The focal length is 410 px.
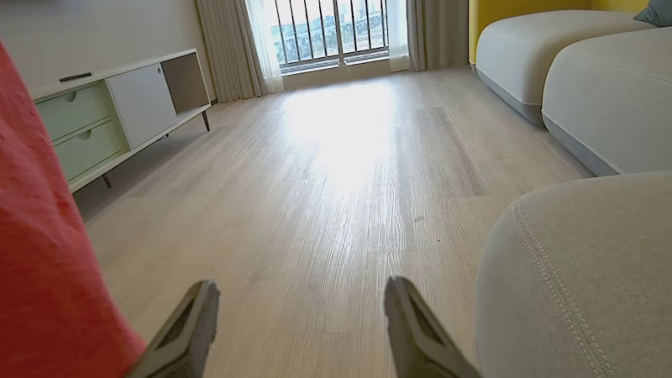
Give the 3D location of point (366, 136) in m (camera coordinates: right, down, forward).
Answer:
(0.142, -0.245, 2.029)

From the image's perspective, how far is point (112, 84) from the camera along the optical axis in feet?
5.736

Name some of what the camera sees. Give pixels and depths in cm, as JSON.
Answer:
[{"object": "seat", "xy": [643, 301], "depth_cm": 30.9}, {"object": "low TV cabinet", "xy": [121, 111], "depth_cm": 177.5}]

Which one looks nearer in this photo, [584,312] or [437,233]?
[584,312]

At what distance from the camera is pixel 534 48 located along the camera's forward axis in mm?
1660

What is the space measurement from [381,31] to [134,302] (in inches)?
125.42

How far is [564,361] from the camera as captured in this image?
312mm

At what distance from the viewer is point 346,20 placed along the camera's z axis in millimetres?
3596

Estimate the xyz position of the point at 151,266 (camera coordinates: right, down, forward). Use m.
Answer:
(-0.546, 0.230, 1.178)

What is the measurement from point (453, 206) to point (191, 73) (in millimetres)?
1859

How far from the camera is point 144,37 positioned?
8.607ft

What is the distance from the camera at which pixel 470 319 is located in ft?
2.669

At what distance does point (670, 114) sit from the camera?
0.867 m

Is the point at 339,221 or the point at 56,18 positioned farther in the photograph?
the point at 56,18

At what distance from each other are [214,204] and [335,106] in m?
1.413

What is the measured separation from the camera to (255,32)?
3441mm

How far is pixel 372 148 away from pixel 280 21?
222.7cm
